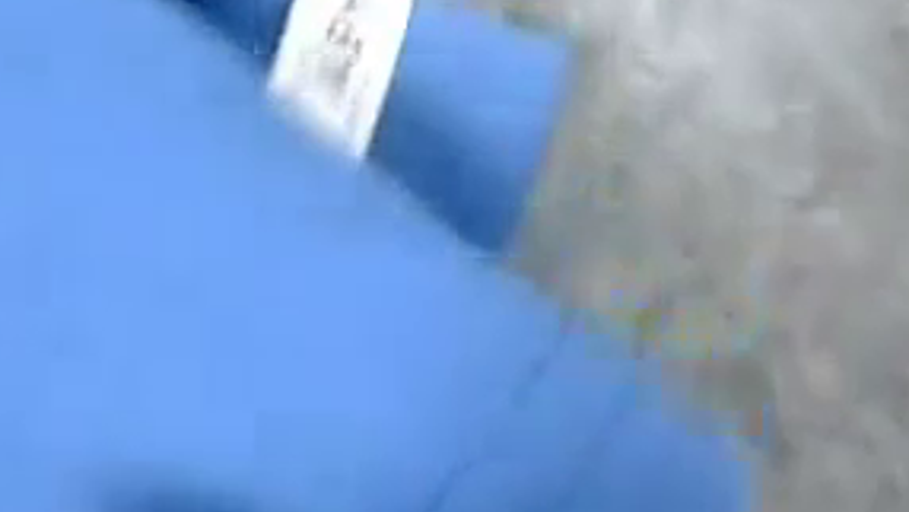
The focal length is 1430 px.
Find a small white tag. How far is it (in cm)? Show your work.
Pixel: (351, 7)
Edges: (289, 23), (395, 57)
Size in pixels = sqrt((395 - 289)^2 + (57 - 23)^2) = 111 px
Real size ≈ 1.0 cm
Depth = focal length * real size / size in pixels = 1430 * 1.0 / 111 = 12.9 cm
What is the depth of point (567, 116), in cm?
15.9
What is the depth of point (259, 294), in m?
0.120
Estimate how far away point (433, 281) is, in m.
0.120
